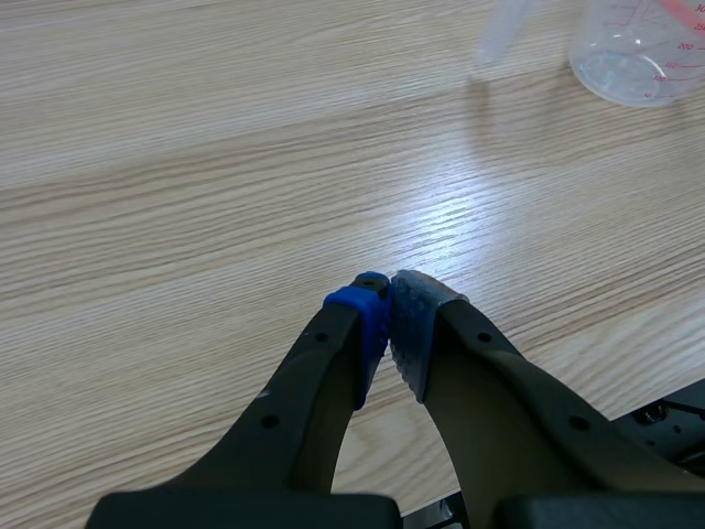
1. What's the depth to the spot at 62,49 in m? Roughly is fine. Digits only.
0.27
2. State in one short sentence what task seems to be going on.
The gripper is closed and holding nothing visible, so the exact task is unclear, though it may involve the clear cup nearby.
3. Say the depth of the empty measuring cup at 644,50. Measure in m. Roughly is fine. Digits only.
0.22
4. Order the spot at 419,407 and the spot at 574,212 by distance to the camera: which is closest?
spot at 419,407
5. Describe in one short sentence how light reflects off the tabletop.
A bright, slightly bluish-white glare shines on the tabletop just beyond the gripper's tips.
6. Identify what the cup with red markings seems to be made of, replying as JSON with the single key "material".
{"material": "clear plastic"}
